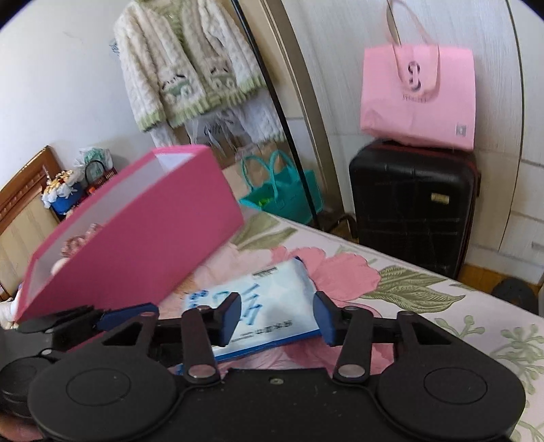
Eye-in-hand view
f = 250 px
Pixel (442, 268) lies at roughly 24 in from the camera.
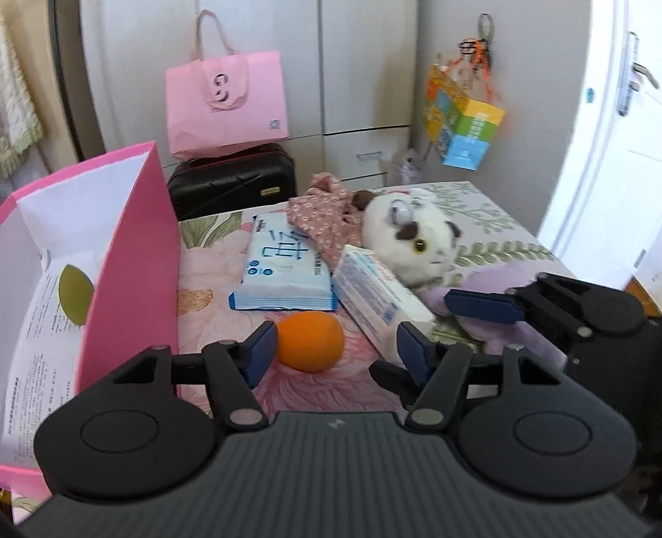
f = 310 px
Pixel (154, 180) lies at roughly 9 in from the camera.
